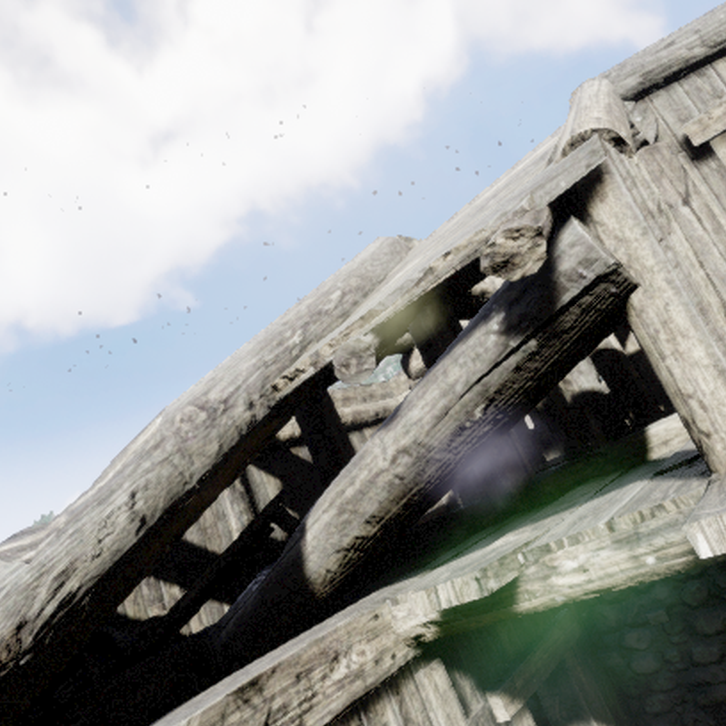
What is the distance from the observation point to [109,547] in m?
2.64

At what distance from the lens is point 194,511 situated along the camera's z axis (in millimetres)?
3108

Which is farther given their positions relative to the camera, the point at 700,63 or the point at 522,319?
the point at 700,63

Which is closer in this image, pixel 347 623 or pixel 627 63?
pixel 347 623

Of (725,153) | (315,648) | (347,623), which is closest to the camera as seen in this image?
(315,648)

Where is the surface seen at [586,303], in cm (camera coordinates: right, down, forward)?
(106, -28, 258)

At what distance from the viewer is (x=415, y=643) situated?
3444 millimetres

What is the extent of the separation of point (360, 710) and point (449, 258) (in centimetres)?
254

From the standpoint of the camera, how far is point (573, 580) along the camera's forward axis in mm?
2709

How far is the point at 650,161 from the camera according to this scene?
4310mm

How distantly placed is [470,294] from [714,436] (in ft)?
14.1

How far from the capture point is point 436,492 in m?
3.38

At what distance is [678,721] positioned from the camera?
4.44 metres

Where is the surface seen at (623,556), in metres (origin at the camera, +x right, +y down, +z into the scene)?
(1.24, 0.92, 2.54)

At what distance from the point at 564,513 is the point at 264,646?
2.49 m

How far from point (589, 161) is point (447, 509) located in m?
9.96

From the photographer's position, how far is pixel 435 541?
601 centimetres

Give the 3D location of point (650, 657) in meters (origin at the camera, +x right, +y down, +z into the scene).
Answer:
(2.49, 2.56, 4.59)

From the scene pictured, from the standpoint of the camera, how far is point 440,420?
10.2ft

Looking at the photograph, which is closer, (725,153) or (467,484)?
(725,153)

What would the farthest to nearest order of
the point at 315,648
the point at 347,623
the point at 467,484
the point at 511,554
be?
1. the point at 467,484
2. the point at 347,623
3. the point at 315,648
4. the point at 511,554

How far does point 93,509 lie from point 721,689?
4.80 metres

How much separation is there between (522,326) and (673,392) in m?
0.77
